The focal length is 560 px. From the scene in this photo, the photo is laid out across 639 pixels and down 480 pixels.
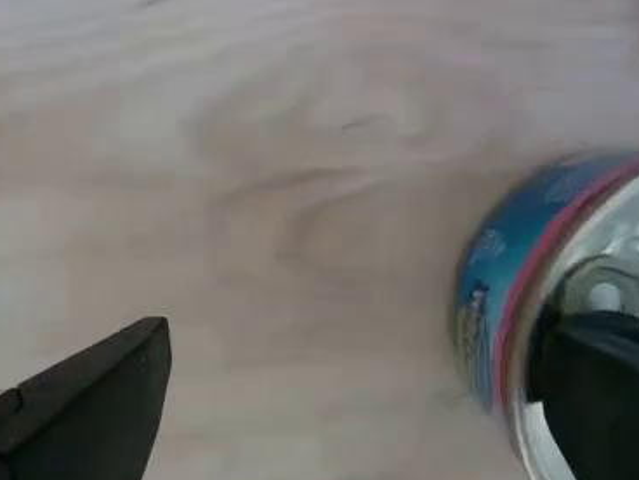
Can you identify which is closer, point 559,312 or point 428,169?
point 559,312

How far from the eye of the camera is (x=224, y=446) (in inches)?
5.53

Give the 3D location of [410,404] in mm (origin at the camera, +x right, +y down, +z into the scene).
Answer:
(22, 41, 141)

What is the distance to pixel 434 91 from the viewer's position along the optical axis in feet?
0.415

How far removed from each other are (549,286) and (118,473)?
0.080 m

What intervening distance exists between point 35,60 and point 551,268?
11.4 cm

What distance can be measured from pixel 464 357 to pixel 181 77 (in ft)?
0.301

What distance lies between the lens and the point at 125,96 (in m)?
0.122

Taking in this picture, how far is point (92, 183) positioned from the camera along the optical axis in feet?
0.412

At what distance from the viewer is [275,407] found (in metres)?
0.139

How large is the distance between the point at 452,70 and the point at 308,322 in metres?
0.066

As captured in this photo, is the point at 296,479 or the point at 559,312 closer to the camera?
the point at 559,312

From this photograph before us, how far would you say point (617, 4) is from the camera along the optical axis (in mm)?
125

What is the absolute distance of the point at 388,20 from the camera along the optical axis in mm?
123

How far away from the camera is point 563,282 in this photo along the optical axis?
10.4cm

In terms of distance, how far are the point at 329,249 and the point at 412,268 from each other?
0.067 ft

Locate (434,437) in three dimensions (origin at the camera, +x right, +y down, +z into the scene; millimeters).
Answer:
(29, 50, 143)

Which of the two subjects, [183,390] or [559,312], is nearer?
[559,312]

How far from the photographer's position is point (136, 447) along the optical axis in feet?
0.293

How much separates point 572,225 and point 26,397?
9.3cm

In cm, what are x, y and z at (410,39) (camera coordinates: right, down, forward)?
(2.0, -4.4, 12.4)
